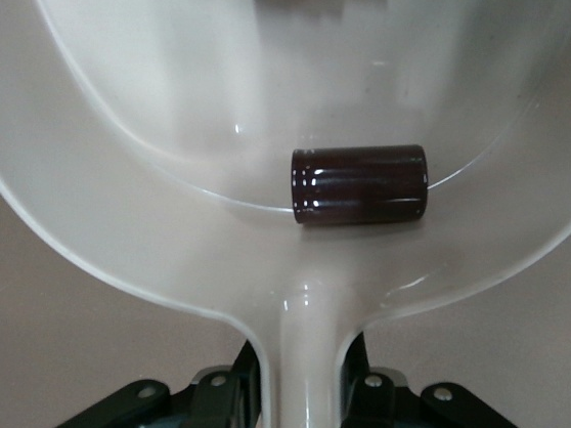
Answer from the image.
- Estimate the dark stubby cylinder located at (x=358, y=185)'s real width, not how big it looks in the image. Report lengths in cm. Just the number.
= 3.2
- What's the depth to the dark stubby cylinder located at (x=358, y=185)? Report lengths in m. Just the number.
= 0.163
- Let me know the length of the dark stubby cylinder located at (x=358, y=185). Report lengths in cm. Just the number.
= 5.6
